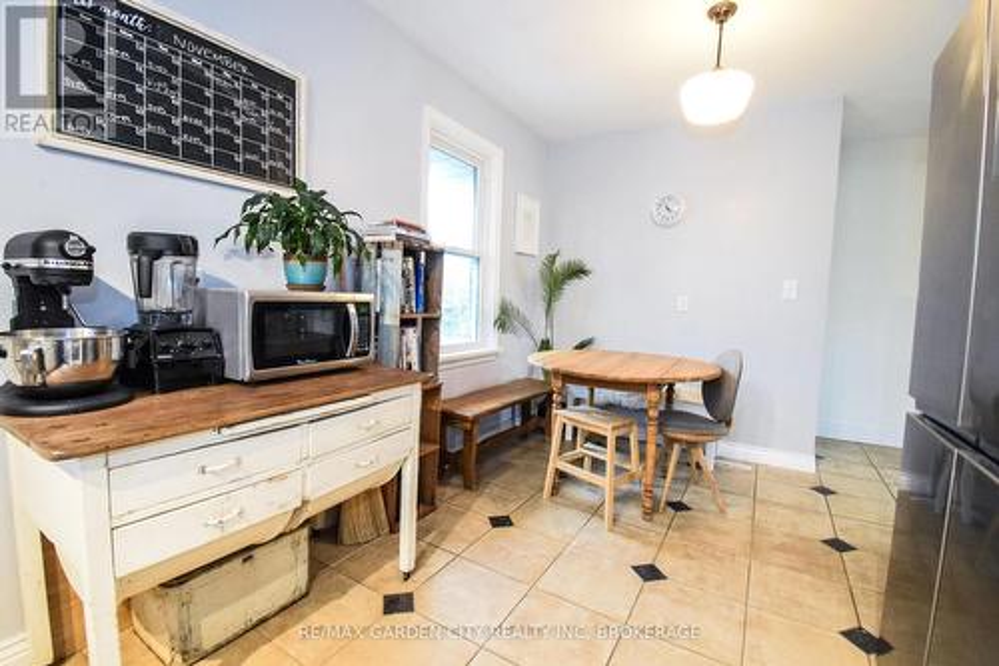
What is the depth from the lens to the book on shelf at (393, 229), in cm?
213.7
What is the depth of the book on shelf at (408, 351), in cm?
228.5
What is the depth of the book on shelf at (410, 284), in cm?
225.7
